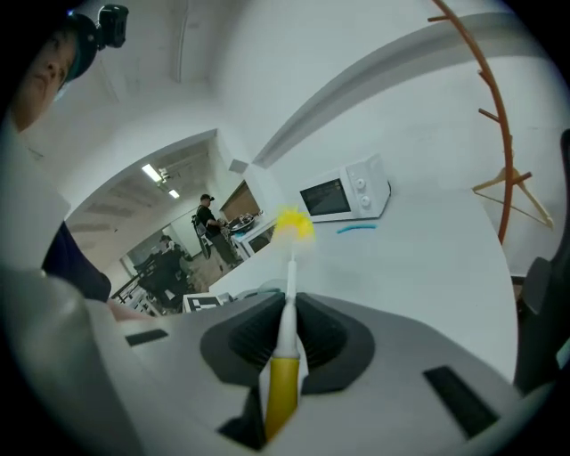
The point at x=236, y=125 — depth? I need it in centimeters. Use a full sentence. Along the camera's viewing axis, the point at x=236, y=125 is 133.2 centimeters out.
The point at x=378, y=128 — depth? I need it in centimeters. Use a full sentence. Along the camera's viewing axis, the point at x=378, y=128 is 57.1 centimeters out.
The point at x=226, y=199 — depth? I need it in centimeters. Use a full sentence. Along the camera's viewing axis, the point at x=226, y=199 is 360.7 centimeters out.
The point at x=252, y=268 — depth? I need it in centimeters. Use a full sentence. Along the camera's viewing axis, the point at x=252, y=268 is 63.7 centimeters out.
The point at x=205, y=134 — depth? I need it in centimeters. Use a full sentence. Along the camera's viewing axis, the point at x=205, y=134 is 136.1 centimeters out.
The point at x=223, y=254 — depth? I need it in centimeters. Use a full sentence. Along the camera's viewing axis, the point at x=223, y=254 is 236.1 centimeters out.
